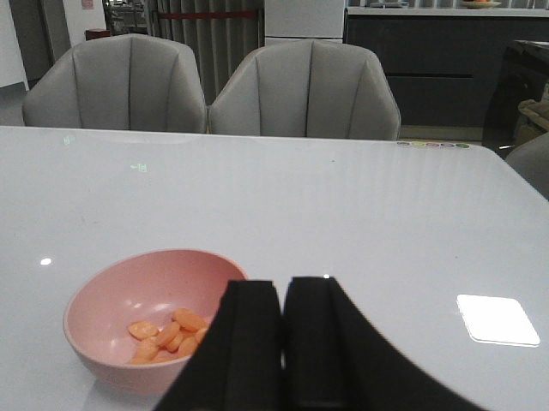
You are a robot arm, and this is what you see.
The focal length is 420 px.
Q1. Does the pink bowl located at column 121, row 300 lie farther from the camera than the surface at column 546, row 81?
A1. no

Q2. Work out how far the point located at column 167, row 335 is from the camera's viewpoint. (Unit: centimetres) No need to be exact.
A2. about 34 cm

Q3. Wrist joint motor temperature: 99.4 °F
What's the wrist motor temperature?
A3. 99.4 °F

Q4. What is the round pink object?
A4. It is a bowl.

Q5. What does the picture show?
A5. A pink bowl holding small orange pieces sits on a white table, with grey chairs behind it and a dark gripper in the foreground.

